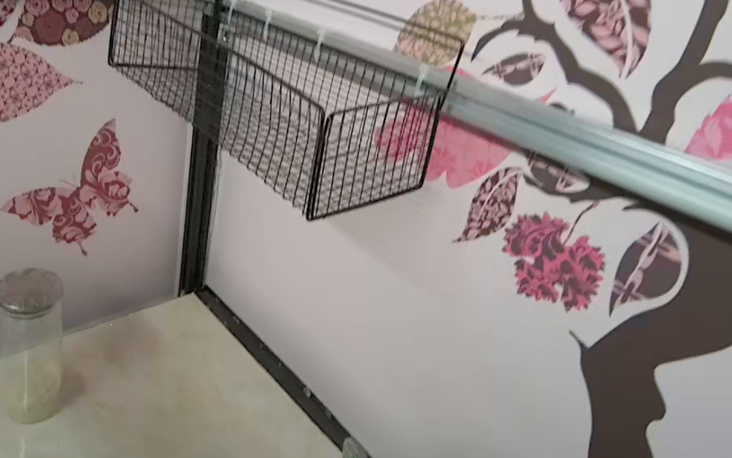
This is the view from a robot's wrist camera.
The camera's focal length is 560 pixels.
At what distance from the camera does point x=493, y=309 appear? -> Roughly 57.7 cm.
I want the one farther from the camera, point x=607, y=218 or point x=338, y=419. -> That's point x=338, y=419.
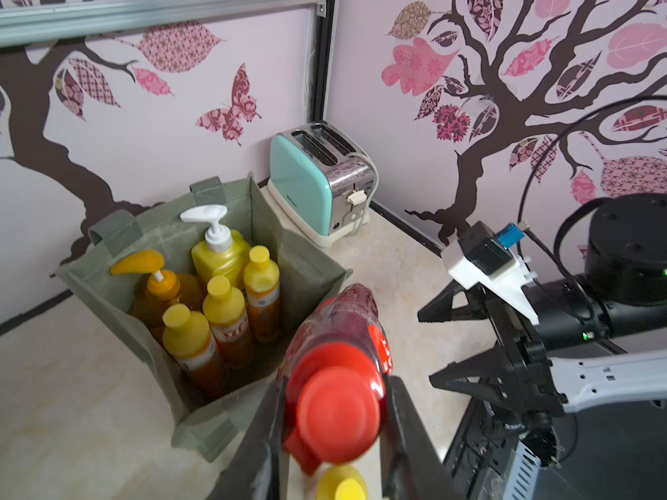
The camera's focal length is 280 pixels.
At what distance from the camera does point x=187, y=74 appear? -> Roughly 54.8 cm.
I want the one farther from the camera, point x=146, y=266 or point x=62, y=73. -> That's point x=62, y=73.
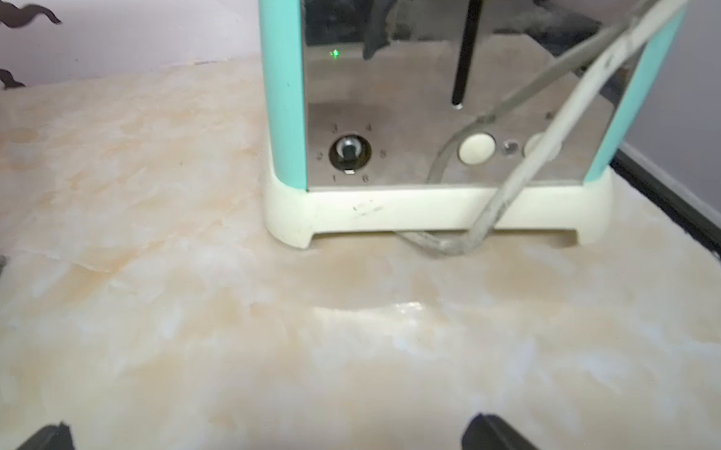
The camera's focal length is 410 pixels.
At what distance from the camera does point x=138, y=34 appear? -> Roughly 42.1 cm.
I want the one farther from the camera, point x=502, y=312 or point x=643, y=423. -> That's point x=502, y=312.
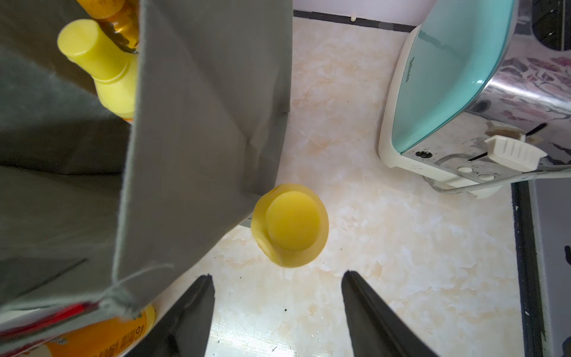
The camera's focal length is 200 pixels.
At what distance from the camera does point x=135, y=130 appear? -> Roughly 6.9 cm.
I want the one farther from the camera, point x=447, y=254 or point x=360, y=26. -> That's point x=360, y=26.
